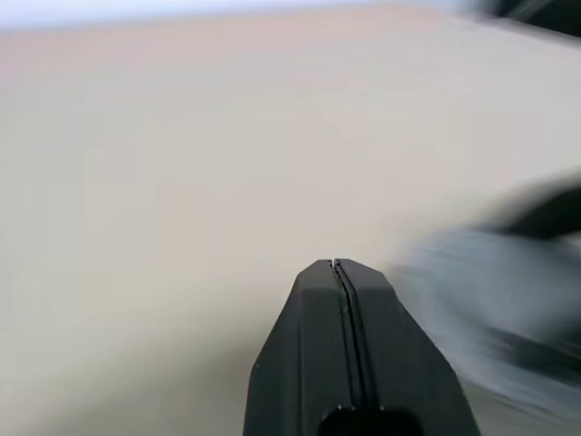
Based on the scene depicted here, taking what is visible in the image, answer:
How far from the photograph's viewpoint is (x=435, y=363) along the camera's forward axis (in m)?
0.063

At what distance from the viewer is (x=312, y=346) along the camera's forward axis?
0.211 ft

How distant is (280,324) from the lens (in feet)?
0.239

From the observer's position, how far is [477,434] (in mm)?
57

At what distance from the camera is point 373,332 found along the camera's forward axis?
66 millimetres

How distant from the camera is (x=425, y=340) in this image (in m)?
0.066

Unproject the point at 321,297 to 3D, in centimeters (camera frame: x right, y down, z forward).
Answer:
(0.5, 1.4, 7.4)

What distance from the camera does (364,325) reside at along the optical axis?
6.7 centimetres

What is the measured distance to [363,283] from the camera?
0.255 feet

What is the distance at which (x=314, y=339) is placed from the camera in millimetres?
65
